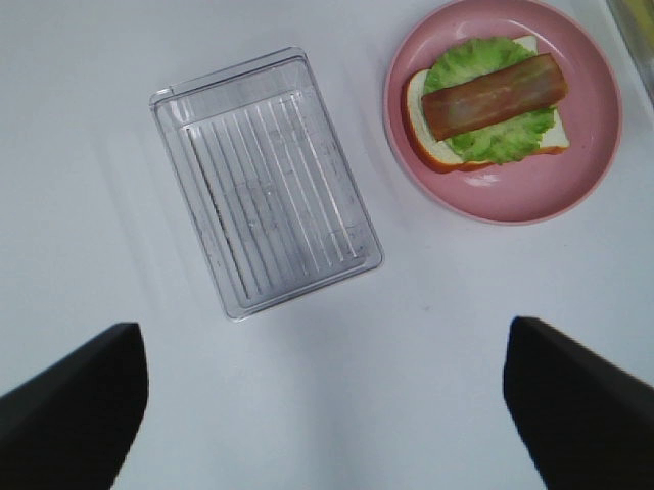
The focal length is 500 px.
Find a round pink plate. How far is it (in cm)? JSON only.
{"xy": [532, 189], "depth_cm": 45.6}
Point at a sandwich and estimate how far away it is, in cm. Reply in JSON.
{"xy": [477, 111], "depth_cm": 43.1}
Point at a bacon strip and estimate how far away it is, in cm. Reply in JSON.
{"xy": [514, 91], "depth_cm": 43.5}
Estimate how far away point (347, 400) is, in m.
0.424
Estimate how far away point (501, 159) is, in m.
0.436
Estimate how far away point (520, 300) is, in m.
0.446
